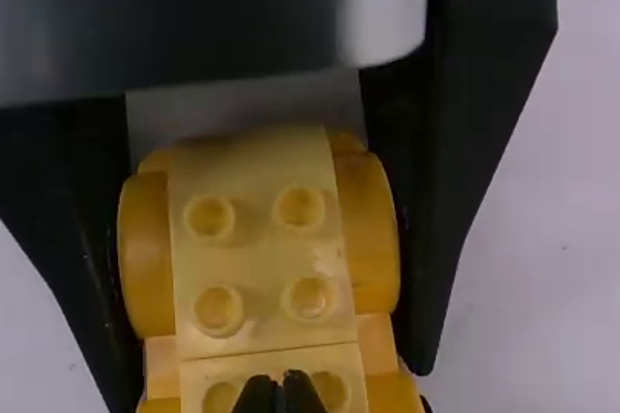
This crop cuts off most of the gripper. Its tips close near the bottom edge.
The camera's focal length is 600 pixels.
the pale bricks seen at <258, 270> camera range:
0.103 m.
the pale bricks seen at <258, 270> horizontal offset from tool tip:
0.003 m to the left.
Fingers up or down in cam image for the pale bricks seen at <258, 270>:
Up.
